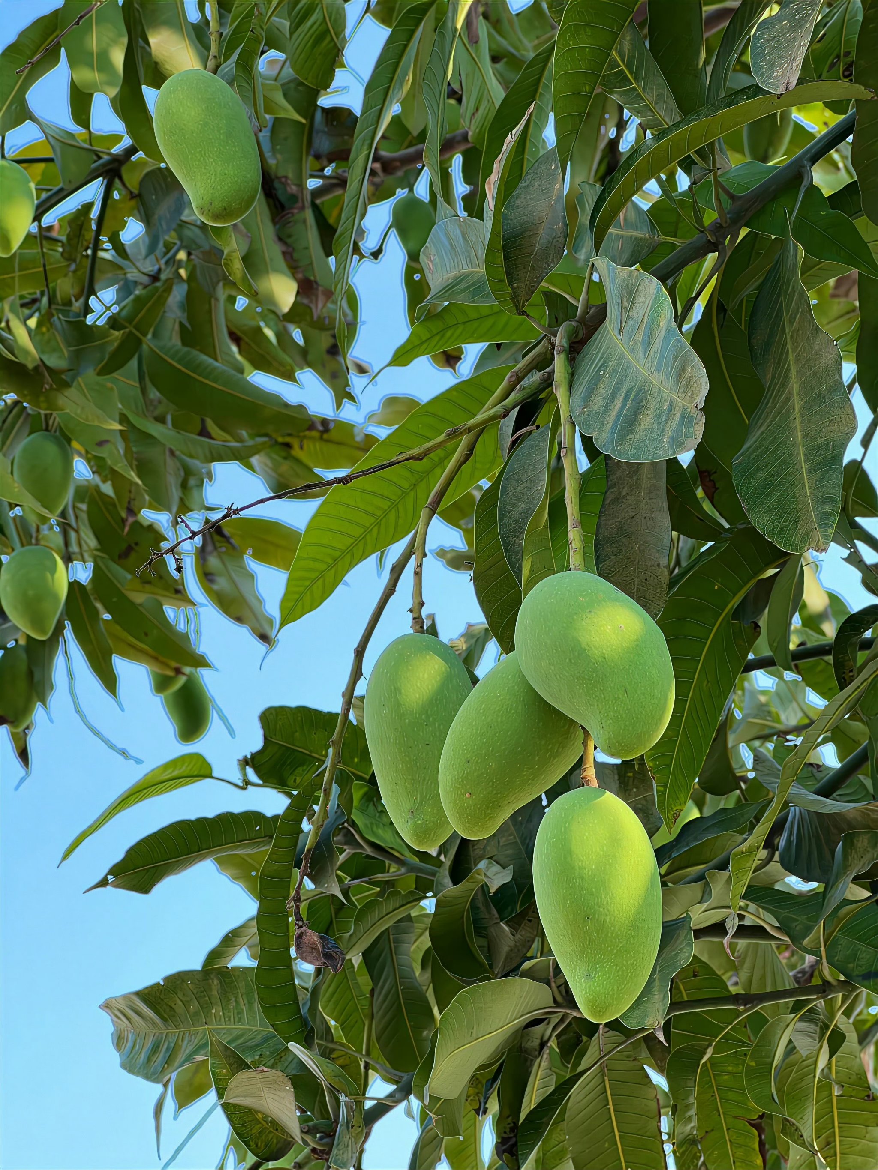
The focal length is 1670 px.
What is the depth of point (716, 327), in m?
1.25
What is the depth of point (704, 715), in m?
1.22
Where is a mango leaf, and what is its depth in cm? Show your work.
Pixel: (793, 418)
Endpoints: (788, 240), (797, 551)
Apparent size = √((797 − 788)² + (551 − 240)²) = 311 px
Physical size ≈ 18.7 cm
Depth = focal length × physical size / apparent size = 1670 × 18.7 / 311 = 100.4 cm
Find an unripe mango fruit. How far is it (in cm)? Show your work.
Pixel: (597, 900)
Endpoints: (583, 788), (614, 1017)
Apparent size = √((614 − 583)² + (1017 − 788)²) = 231 px
Physical size ≈ 10.5 cm
Depth = focal length × physical size / apparent size = 1670 × 10.5 / 231 = 75.9 cm
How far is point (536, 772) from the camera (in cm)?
81.4
